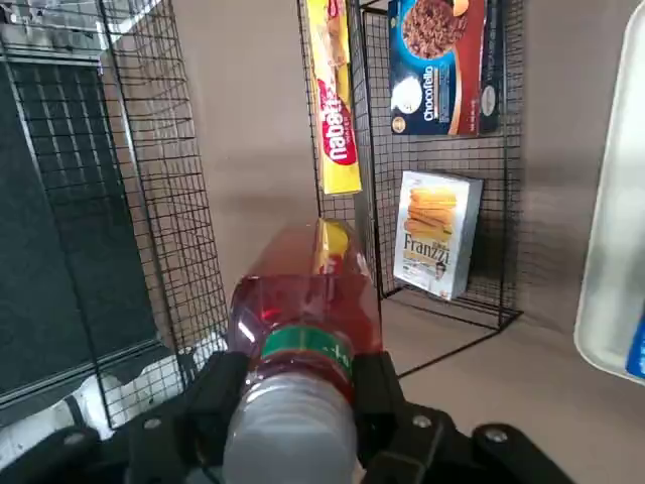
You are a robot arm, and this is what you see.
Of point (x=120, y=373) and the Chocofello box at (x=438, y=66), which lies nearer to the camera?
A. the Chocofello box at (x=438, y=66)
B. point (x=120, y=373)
A
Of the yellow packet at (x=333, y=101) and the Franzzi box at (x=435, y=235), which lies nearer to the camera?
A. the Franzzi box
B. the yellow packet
B
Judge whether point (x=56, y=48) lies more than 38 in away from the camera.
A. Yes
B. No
A
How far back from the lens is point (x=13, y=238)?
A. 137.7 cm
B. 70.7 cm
A
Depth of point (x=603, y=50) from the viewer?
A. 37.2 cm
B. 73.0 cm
A
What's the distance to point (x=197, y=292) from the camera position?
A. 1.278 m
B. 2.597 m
A
